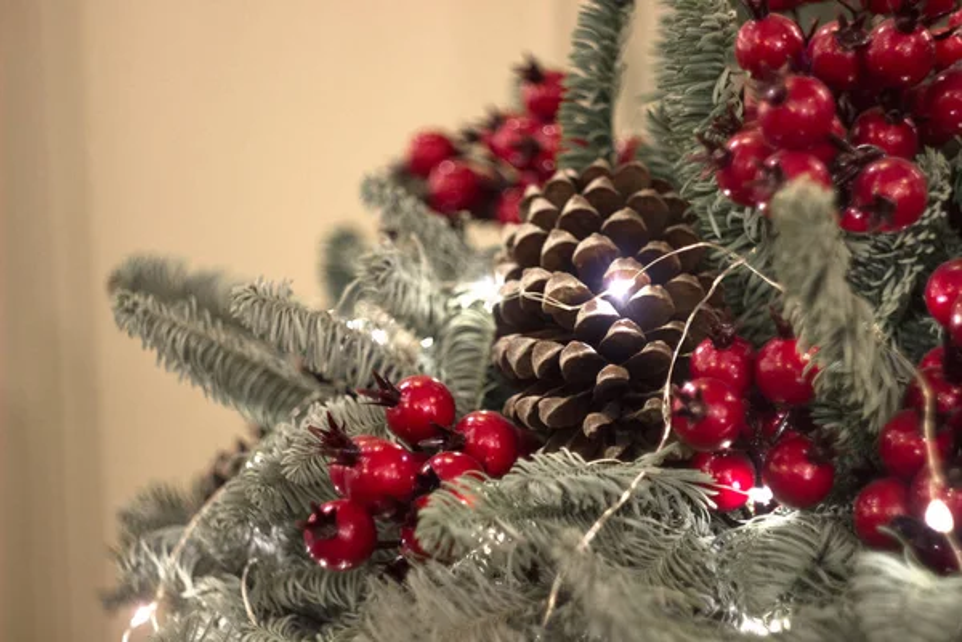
the pine cone at [595, 308] est. width = 6 cm.
the red berry cluster at [403, 469] physical width = 6 cm.
the red berry cluster at [403, 469] ↔ the pine cone at [595, 308] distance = 7 cm.
the dark red berry at [414, 406] distance from the evergreen branch at [832, 307] = 12 cm.
closer one (the evergreen branch at [832, 307], the red berry cluster at [403, 469]) = The evergreen branch.
